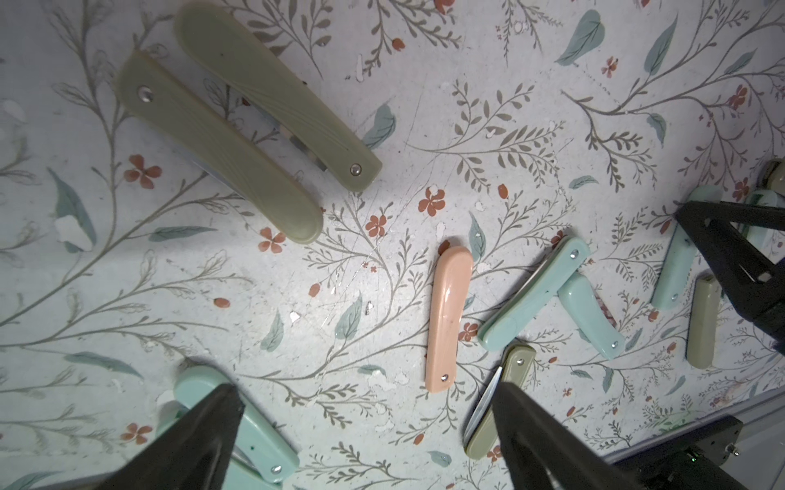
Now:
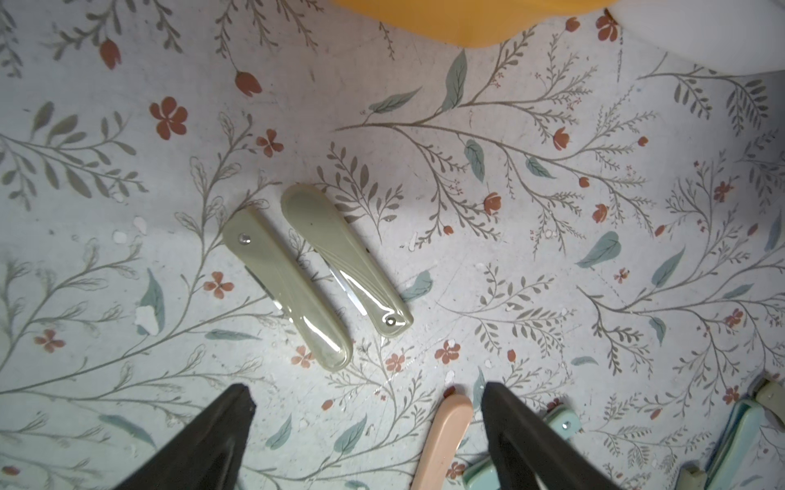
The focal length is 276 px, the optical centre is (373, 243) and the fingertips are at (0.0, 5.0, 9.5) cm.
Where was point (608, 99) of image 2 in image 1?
out of view
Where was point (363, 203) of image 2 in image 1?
[285, 26]
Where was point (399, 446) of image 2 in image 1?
[404, 319]
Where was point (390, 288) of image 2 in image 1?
[345, 130]
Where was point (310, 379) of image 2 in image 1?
[287, 265]
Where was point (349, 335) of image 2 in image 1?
[315, 202]
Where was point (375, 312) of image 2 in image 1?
[337, 165]
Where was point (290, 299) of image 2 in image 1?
[232, 169]
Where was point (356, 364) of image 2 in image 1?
[333, 237]
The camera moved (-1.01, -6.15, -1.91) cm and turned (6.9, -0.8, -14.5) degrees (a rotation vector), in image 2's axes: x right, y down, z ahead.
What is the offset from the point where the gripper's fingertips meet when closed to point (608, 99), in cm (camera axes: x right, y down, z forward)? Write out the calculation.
In image 1: out of view, so can't triangulate
Depth ≈ 15.9 cm
Right of the camera ≈ 13.7 cm
Down from the camera ≈ -7.8 cm
Offset = (right, down, depth) - fingertips = (13.7, -7.8, 15.9) - (0.0, 5.0, 9.5) = (13.7, -12.8, 6.4) cm
If I closed now, would that point be between the fingertips? no
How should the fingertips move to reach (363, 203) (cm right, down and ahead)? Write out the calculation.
In image 1: (285, 26)
Lens distortion: small
Corrected for the turn = (285, 26) rotated by (-6.9, 0.8, 14.5) degrees = (344, 63)
Shift in y = 63 - 203 = -140 px
Pixels from centre = 63 - 243 = -180 px
Depth = (focal length · move down - pixels from centre · move ahead) / shift = (276 · (-6.15) - (-180) · (-1.91)) / (-140) = (-1697.4 - 343.8) / (-140) = -2041.2 / (-140) = 14.6 cm
Right of the camera = (x - centre x) · depth / focal length = (363 - 373) · 14.6 / 276 = -0.5 cm
Down from the camera = (y - centre y) · depth / focal length = (203 - 243) · 14.6 / 276 = -2.1 cm
Offset = (right, down, depth) - fingertips = (-0.5, -2.1, 14.6) - (0.0, 5.0, 9.5) = (-0.5, -7.1, 5.1) cm
If I closed now, would that point be between the fingertips? no
